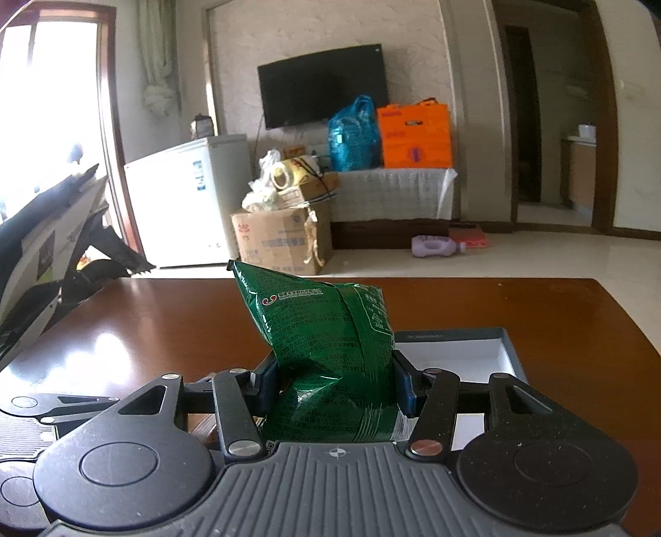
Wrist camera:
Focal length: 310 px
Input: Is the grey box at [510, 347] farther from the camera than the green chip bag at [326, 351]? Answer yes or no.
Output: yes
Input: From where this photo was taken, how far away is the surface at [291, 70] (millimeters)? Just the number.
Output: 1847
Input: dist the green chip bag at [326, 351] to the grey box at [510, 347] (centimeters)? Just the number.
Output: 23.7
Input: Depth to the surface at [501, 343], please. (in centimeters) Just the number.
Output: 30.0
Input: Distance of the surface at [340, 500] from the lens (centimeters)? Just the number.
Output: 4.2
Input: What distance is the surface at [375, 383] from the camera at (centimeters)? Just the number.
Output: 11.7
